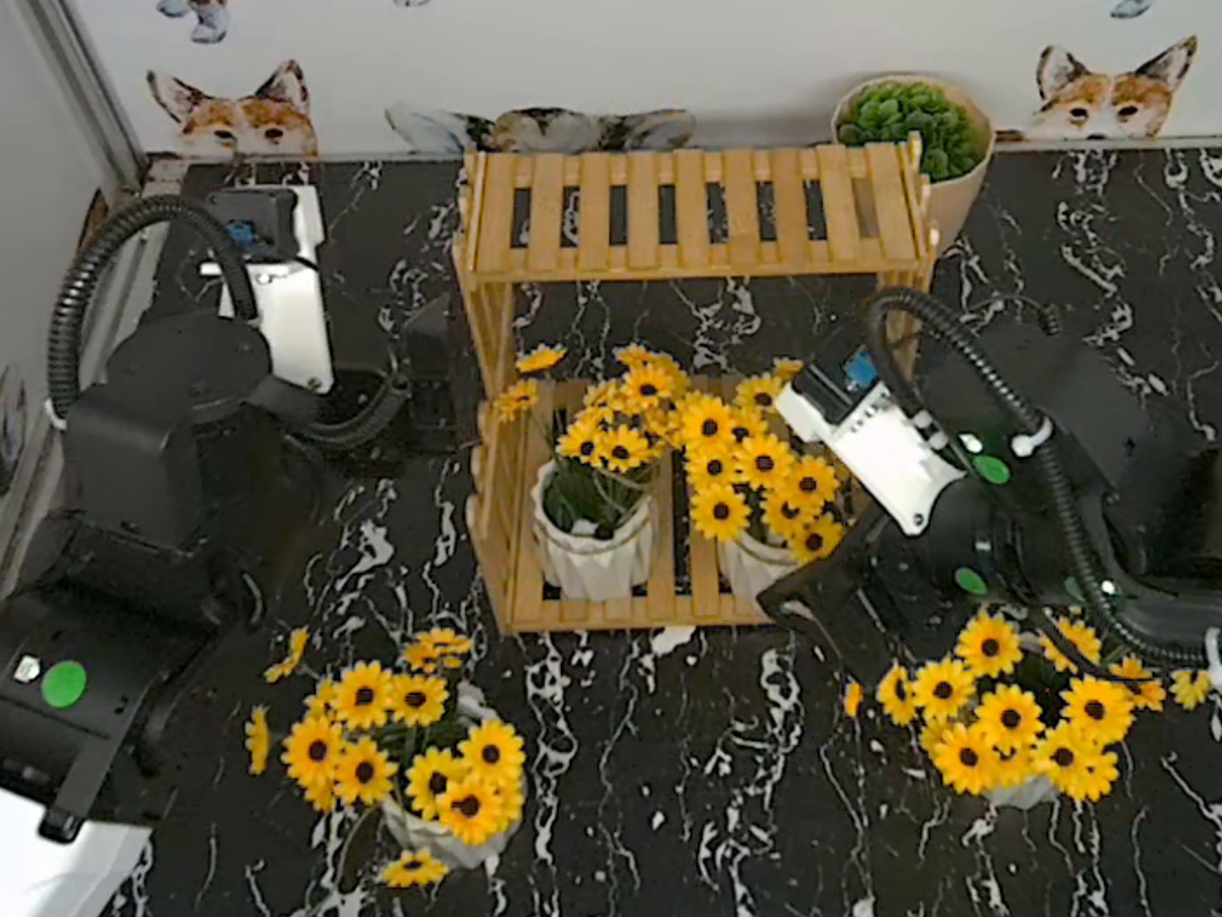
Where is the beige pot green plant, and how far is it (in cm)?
(952, 131), 111.0 cm
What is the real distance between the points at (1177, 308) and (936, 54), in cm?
31.5
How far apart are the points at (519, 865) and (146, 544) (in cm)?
47.5
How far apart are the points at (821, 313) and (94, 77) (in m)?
0.69
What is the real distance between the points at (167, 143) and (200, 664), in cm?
90.5
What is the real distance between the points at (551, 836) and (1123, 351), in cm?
60.0
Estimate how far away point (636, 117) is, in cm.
125.8
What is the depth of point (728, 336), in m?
1.11
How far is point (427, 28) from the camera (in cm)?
116.1
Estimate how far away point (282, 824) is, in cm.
85.1
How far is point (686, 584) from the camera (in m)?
0.94
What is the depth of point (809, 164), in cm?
84.8
